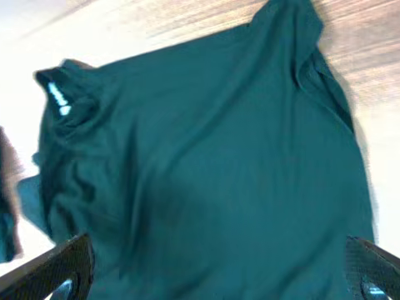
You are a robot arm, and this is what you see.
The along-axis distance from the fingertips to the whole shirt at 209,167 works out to 28.4 centimetres.
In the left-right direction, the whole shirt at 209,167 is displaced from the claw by 2.4 centimetres left.
